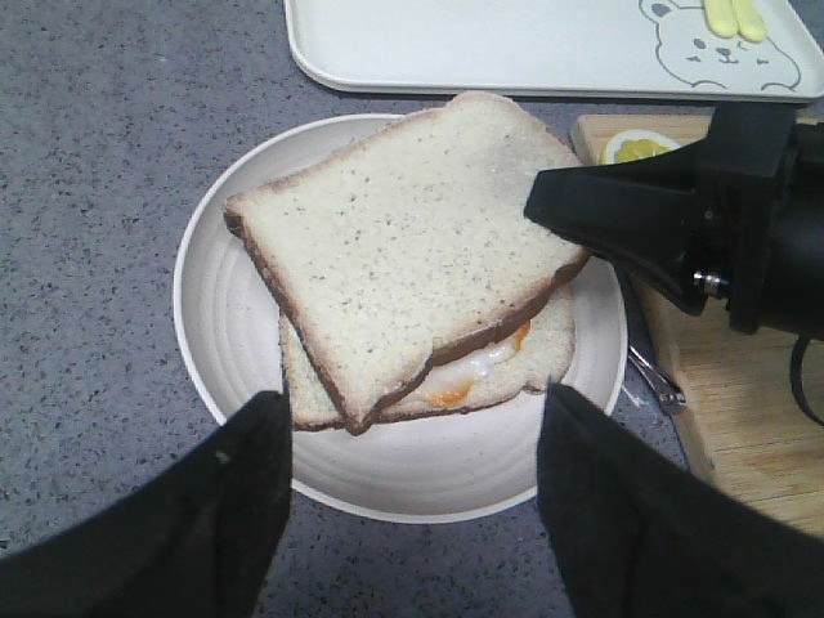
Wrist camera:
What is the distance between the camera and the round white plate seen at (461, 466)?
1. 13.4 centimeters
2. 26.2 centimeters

2

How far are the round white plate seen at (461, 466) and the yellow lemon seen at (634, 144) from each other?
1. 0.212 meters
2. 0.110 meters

1

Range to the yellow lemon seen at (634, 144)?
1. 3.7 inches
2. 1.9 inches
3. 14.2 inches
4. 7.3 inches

3

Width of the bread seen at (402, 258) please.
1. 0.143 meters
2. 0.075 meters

1

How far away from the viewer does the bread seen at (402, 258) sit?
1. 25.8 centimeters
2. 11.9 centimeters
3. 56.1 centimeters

1

